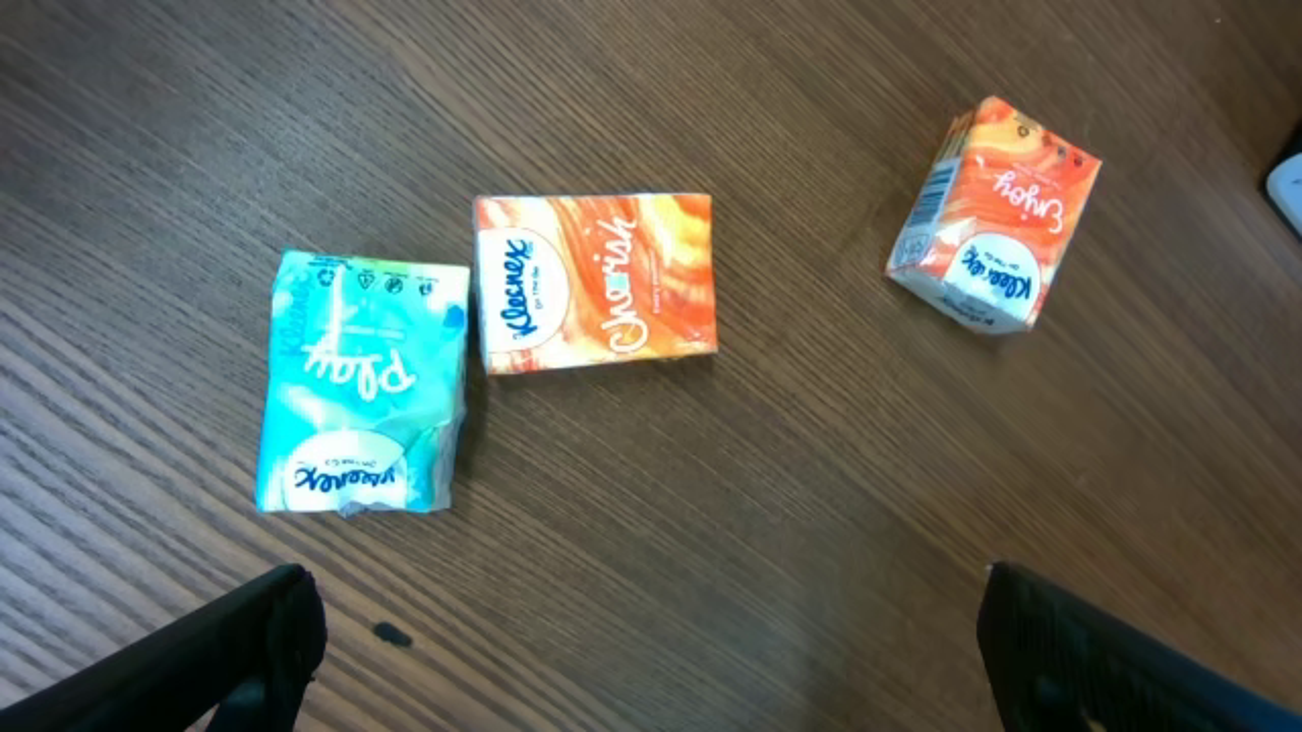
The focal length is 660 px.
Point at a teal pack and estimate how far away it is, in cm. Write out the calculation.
Position in the image: (369, 314)
Edge pixels: (353, 511), (376, 260)
Size in the image = √((376 - 353)² + (511 - 260)²) = 252 px
True size ≈ 6.7 cm
Distance from the camera = focal length · true size / size in the image = 660 · 6.7 / 252 = 17.5 cm
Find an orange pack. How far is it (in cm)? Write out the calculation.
Position in the image: (983, 240)
Edge pixels: (950, 314), (1039, 126)
Size in the image = √((1039 - 950)² + (314 - 126)²) = 208 px
True size ≈ 7.5 cm
Distance from the camera = focal length · true size / size in the image = 660 · 7.5 / 208 = 23.8 cm
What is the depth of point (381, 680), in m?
0.210
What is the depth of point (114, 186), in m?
0.189
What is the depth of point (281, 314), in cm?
17.1
